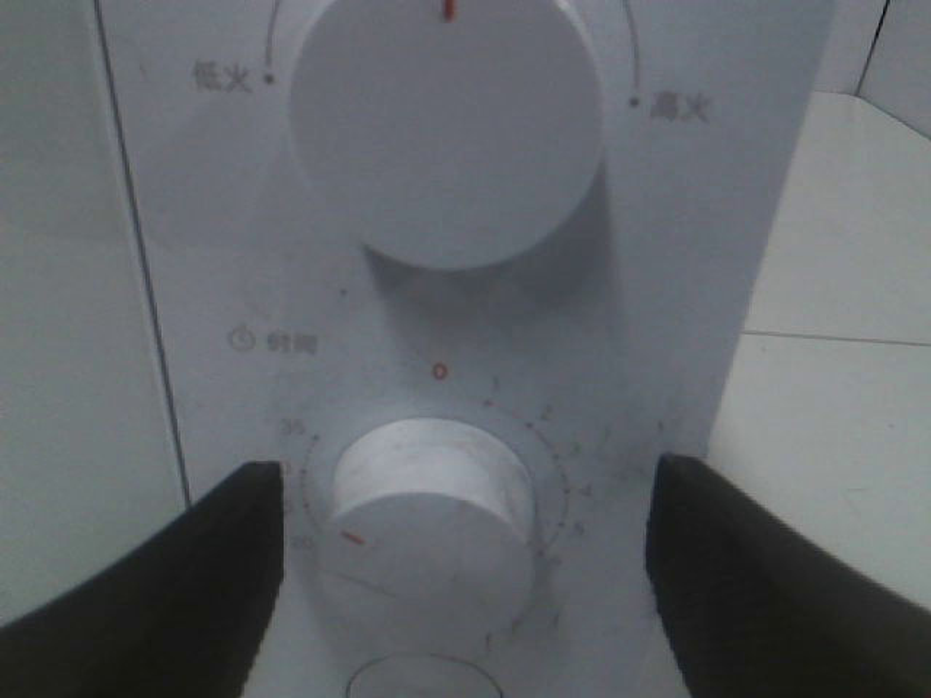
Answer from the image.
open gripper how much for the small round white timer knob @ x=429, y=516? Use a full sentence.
The breadth of the small round white timer knob @ x=429, y=516 is about 3.3 centimetres.

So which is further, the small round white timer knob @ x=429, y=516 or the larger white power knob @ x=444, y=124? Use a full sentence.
Depth comparison of the small round white timer knob @ x=429, y=516 and the larger white power knob @ x=444, y=124: the farther is the small round white timer knob.

